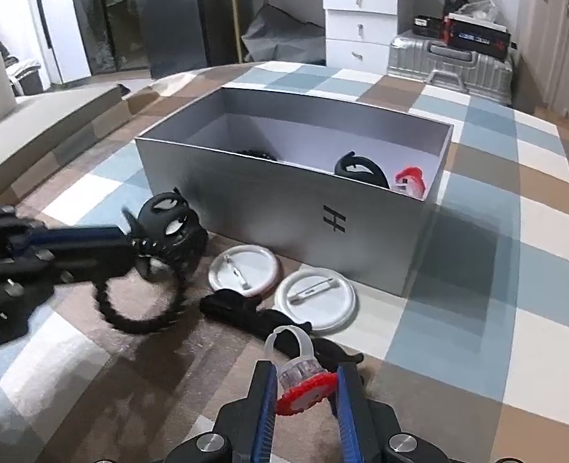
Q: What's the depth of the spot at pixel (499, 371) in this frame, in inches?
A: about 5.7 in
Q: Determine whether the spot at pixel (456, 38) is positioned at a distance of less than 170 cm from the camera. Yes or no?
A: yes
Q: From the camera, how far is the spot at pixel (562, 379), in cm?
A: about 13.4 cm
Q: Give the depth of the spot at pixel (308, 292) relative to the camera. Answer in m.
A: about 0.190 m
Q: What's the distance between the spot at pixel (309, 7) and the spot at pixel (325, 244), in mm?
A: about 2140 mm
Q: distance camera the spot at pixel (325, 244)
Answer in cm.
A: about 19.0 cm
